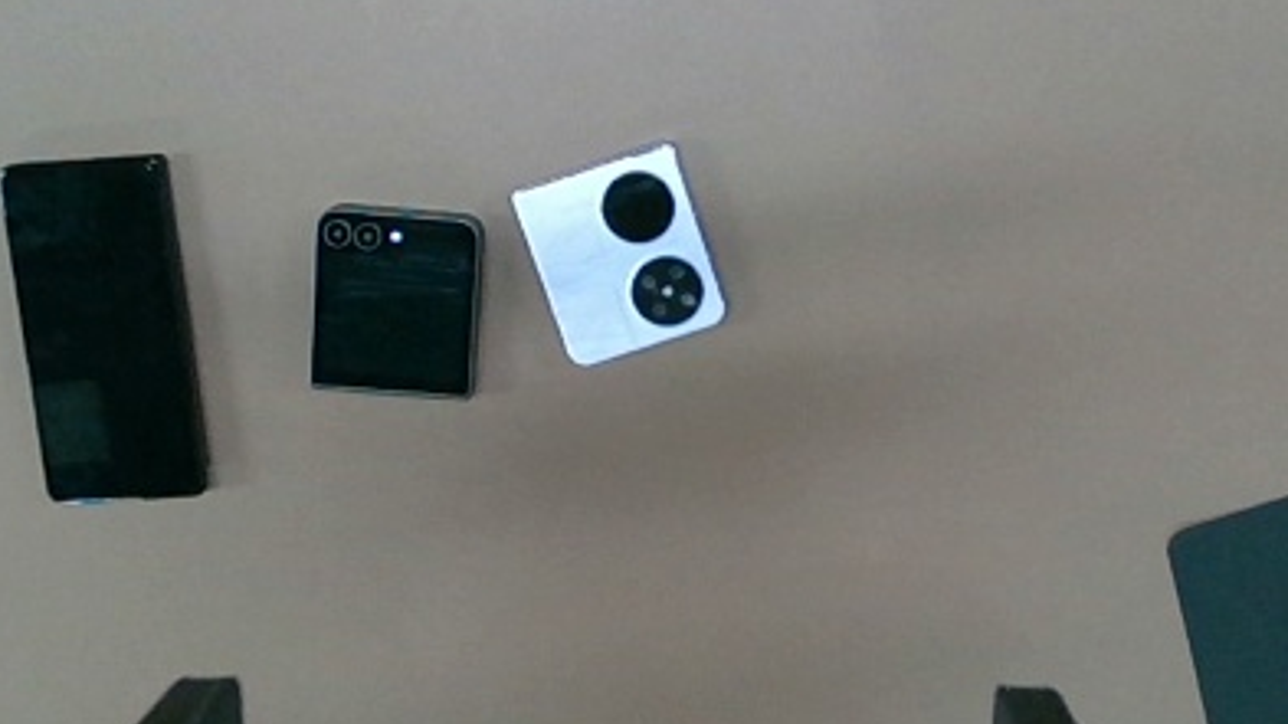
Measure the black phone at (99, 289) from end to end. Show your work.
Actual span: about 15.3 cm
Opposite edges: (81, 162), (129, 496)
Span in the image = sqrt((129 - 81)^2 + (496 - 162)^2) = 337 px
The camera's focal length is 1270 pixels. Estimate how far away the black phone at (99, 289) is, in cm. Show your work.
Distance from the camera = focal length * actual span / span in the image = 1270 * 15.3 / 337 = 57.7 cm
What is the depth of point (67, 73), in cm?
55.0
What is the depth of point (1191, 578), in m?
0.61
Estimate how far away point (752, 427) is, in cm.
59.2
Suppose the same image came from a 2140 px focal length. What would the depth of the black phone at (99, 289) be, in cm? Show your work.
Distance from the camera = focal length * actual span / span in the image = 2140 * 15.3 / 337 = 97.2 cm
